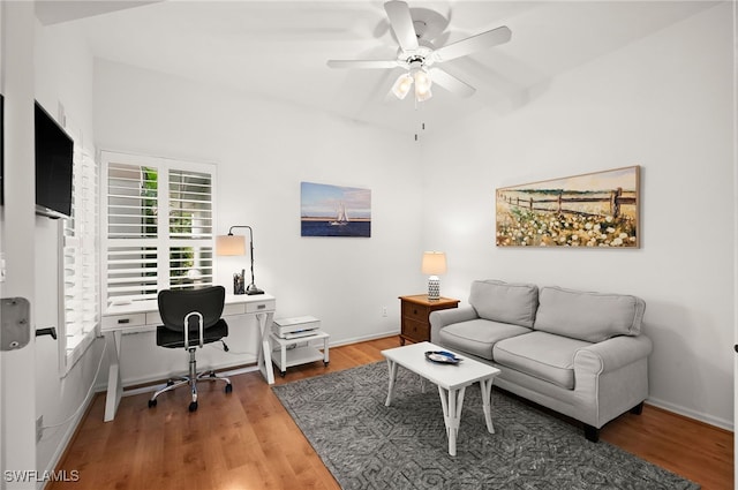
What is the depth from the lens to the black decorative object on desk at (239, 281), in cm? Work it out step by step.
Edges: (241, 269), (241, 294)
True size parallel to the image plane ≈ 24.0 cm
Size in pixels = 294 - 269 = 25 px
Focal length ≈ 350 px
Depth = focal length · true size / size in pixels = 350 · 24.0 / 25 = 336.0 cm
